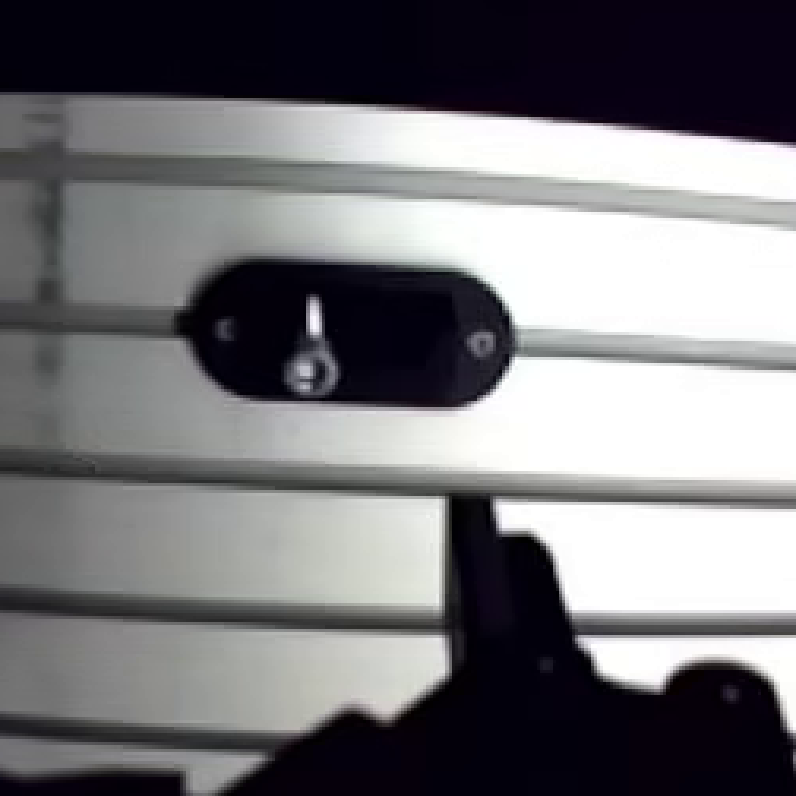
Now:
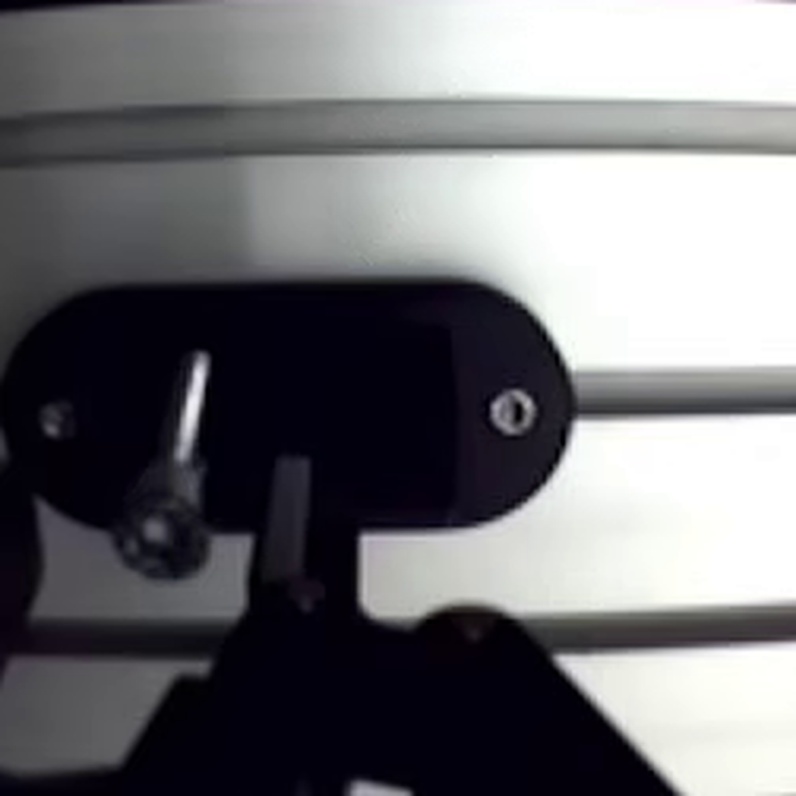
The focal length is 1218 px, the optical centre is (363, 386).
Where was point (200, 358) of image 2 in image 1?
[314, 298]
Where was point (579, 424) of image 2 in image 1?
[515, 358]
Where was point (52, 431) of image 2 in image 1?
[223, 335]
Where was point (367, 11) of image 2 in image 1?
[420, 119]
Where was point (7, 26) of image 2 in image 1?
[218, 106]
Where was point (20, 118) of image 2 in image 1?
[219, 159]
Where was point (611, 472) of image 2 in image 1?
[531, 386]
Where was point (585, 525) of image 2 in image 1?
[513, 417]
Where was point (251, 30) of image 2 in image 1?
[356, 123]
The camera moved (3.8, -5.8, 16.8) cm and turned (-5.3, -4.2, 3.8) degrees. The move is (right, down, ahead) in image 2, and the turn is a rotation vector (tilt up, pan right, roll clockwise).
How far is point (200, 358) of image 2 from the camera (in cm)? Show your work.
In image 1: (314, 298)
Lens distortion: small
Corrected for the turn = (314, 298) rotated by (5.3, 4.2, -3.8) degrees = (394, 184)
Parallax in x = 394 - 200 = 194 px
Pixels from centre = 394 - 363 = 31 px
Depth = (focal length × move right - pixels from centre × move ahead) / parallax = (1218 × 3.8 - 31 × 16.8) / 194 = (4628.4 - 520.8) / 194 = 4107.6 / 194 = 21.2 cm
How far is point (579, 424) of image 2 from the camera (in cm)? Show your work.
In image 1: (515, 358)
Lens distortion: small
Corrected for the turn = (515, 358) rotated by (5.3, 4.2, -3.8) degrees = (602, 230)
Parallax in y = 230 - 424 = -194 px
Pixels from centre = 230 - 386 = -156 px
Depth = (focal length × move down - pixels from centre × move ahead) / parallax = (1218 × (-5.8) - (-156) × 16.8) / (-194) = (-7064.4 - (-2620.8)) / (-194) = -4443.6 / (-194) = 22.9 cm
